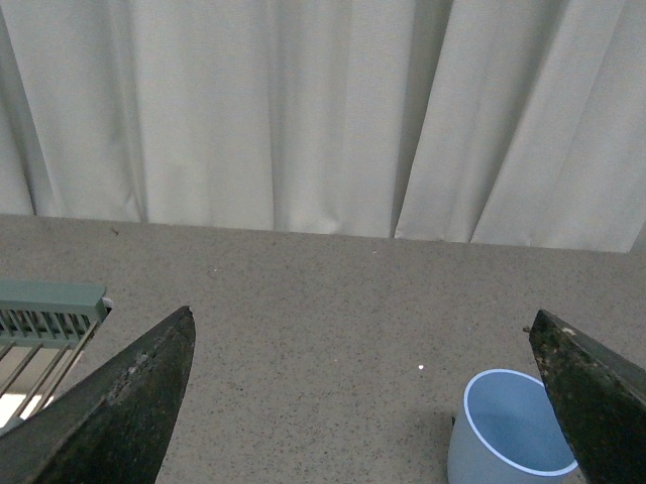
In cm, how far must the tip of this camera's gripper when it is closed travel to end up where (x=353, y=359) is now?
35.8

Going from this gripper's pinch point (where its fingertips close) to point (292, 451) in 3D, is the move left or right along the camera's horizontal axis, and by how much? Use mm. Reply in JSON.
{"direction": "left", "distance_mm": 38}

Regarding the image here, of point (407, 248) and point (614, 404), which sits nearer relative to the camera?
point (614, 404)

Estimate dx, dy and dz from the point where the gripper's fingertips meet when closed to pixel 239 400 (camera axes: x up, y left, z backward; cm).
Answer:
(-12.3, 9.2, -29.3)

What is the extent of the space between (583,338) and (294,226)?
0.598m

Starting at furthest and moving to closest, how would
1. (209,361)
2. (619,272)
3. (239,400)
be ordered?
(619,272)
(209,361)
(239,400)

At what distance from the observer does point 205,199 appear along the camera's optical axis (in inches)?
25.26

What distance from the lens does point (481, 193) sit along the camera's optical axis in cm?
61.4

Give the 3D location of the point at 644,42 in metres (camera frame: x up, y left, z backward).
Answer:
(0.264, -0.395, -0.489)

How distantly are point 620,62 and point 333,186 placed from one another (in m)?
0.403

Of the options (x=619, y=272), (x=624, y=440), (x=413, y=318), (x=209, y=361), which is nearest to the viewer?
(x=624, y=440)

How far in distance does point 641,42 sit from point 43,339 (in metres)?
0.809

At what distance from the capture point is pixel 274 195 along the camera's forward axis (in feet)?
2.105

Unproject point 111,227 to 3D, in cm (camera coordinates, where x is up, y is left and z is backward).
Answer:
(4.7, 34.5, -65.2)

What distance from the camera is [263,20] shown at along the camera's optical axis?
495 millimetres

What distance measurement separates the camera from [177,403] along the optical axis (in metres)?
0.090

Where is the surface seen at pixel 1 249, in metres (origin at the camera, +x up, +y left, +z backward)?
(0.011, 0.473, -0.586)

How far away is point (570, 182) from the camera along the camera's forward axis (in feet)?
1.953

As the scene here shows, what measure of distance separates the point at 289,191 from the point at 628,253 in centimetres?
56.9

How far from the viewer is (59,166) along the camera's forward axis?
61.2 centimetres

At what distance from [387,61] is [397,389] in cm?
39.8

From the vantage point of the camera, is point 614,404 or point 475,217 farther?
point 475,217

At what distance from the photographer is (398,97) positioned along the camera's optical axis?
0.533 metres

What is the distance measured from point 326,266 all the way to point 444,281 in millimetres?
169

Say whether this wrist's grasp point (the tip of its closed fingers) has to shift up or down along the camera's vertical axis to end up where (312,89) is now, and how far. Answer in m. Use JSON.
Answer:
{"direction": "up", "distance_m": 0.245}

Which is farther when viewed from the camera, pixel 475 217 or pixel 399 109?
pixel 475 217

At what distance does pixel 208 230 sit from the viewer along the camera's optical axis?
65.3 centimetres
